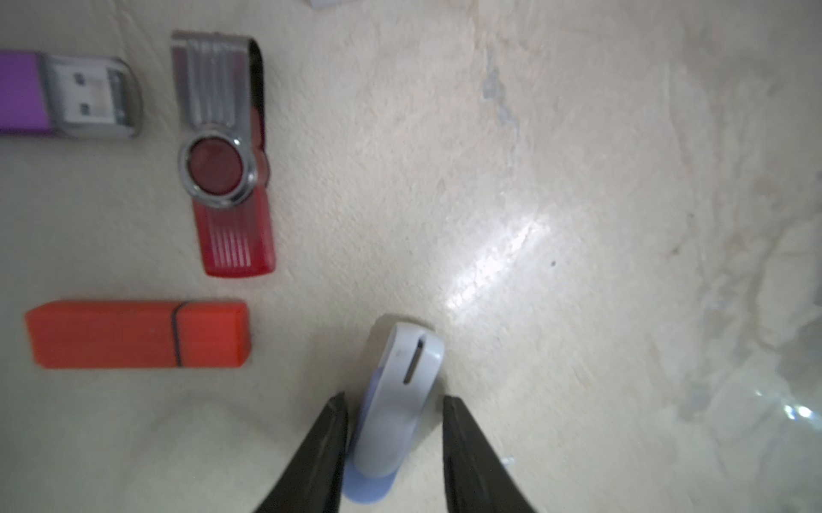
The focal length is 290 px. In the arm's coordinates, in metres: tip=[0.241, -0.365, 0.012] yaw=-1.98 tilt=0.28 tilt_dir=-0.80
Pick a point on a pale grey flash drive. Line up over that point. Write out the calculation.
Pale grey flash drive: at (396, 413)
Where the gripper would land: (400, 411)
Gap right in the image ≈ -0.001 m
Gap up in the image ≈ 0.008 m
Image right, in the arm's axes = (cos(yaw), sin(yaw)) = (cos(-1.98), sin(-1.98)) = (-0.398, -0.917)
Image up, in the arm's axes = (-sin(yaw), cos(yaw)) = (0.917, -0.398)
Move = gap right × image right + gap up × image up = -0.001 × (-0.398, -0.917) + 0.008 × (0.917, -0.398) = (0.008, -0.002) m
Goal = tip + move = (0.241, -0.365) + (0.008, -0.002) = (0.249, -0.367) m
Distance to move = √(0.008² + (-0.002)²) = 0.008 m
Lined up before moving (within 0.02 m)? 0.008 < 0.02, so yes
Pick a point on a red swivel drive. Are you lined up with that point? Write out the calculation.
Red swivel drive: at (226, 178)
Where the gripper would land: (400, 411)
Gap right in the image ≈ -0.043 m
Gap up in the image ≈ 0.071 m
Image right, in the arm's axes = (cos(yaw), sin(yaw)) = (cos(-1.98), sin(-1.98)) = (-0.398, -0.917)
Image up, in the arm's axes = (-sin(yaw), cos(yaw)) = (0.917, -0.398)
Move = gap right × image right + gap up × image up = -0.043 × (-0.398, -0.917) + 0.071 × (0.917, -0.398) = (0.082, 0.011) m
Goal = tip + move = (0.241, -0.365) + (0.082, 0.011) = (0.323, -0.354) m
Distance to move = √(0.082² + 0.011²) = 0.083 m
Lined up (within 0.02 m)? 0.083 ≥ 0.02, so no
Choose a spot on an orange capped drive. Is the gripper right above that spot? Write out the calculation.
Orange capped drive: at (138, 336)
Where the gripper would land: (400, 411)
Gap right in the image ≈ -0.069 m
Gap up in the image ≈ 0.033 m
Image right, in the arm's axes = (cos(yaw), sin(yaw)) = (cos(-1.98), sin(-1.98)) = (-0.398, -0.917)
Image up, in the arm's axes = (-sin(yaw), cos(yaw)) = (0.917, -0.398)
Move = gap right × image right + gap up × image up = -0.069 × (-0.398, -0.917) + 0.033 × (0.917, -0.398) = (0.058, 0.050) m
Goal = tip + move = (0.241, -0.365) + (0.058, 0.050) = (0.299, -0.315) m
Distance to move = √(0.058² + 0.050²) = 0.077 m
Lined up (within 0.02 m)? 0.077 ≥ 0.02, so no
